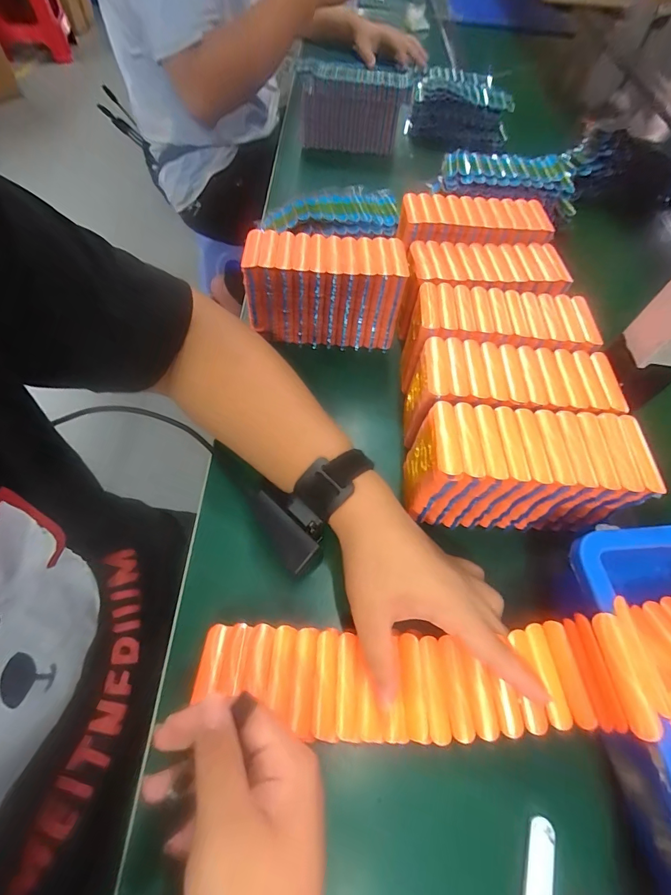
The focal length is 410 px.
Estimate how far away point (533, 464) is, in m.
0.29
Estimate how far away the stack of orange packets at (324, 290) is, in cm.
42.6
